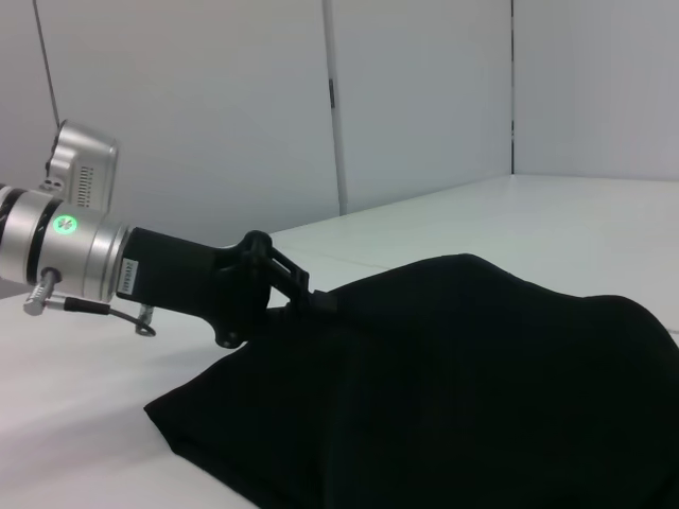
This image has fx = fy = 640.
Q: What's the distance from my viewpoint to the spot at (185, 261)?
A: approximately 39.8 cm
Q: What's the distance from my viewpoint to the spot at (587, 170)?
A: approximately 114.1 cm
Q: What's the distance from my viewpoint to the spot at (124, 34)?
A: approximately 84.3 cm
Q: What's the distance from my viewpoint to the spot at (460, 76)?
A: approximately 114.6 cm
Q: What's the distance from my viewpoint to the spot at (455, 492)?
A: approximately 31.6 cm
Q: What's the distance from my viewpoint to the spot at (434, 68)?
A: approximately 111.3 cm
